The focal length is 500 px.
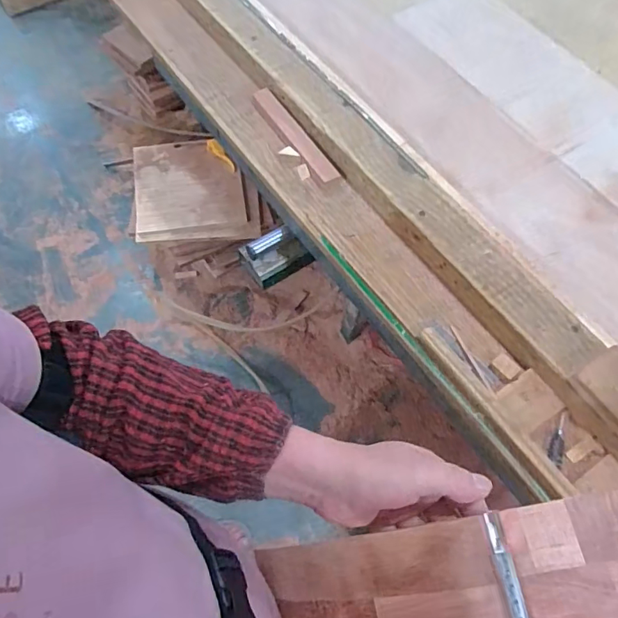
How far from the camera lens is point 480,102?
2.954 ft

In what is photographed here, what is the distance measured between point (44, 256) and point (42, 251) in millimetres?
20

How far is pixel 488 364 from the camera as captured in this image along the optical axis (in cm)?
69.1

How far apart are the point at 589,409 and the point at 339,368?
0.95 meters

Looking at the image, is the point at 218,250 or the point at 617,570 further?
the point at 218,250

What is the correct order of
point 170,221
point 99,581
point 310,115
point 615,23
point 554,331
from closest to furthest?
point 99,581 < point 554,331 < point 310,115 < point 615,23 < point 170,221

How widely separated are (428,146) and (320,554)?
72.3cm

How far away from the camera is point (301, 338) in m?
1.55

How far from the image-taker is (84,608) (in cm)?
21.6

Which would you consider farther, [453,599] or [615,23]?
[615,23]

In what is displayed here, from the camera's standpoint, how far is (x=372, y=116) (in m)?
0.86

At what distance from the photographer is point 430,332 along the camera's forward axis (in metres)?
0.68

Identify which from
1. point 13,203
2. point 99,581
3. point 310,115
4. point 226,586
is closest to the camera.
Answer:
point 99,581

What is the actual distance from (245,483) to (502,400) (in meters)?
0.40

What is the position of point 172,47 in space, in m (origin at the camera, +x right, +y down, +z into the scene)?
(-0.258, -0.488, 0.964)

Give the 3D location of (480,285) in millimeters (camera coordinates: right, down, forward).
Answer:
(230, -30, 692)

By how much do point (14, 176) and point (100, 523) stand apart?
1829 mm

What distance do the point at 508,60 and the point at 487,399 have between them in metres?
0.66

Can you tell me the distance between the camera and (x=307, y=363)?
5.047 feet

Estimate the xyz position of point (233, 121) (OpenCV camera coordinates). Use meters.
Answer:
(-0.135, -0.326, 0.895)

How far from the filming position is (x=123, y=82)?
1947 mm

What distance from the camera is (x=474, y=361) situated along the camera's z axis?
0.69 m

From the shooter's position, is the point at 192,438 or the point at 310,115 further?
the point at 310,115
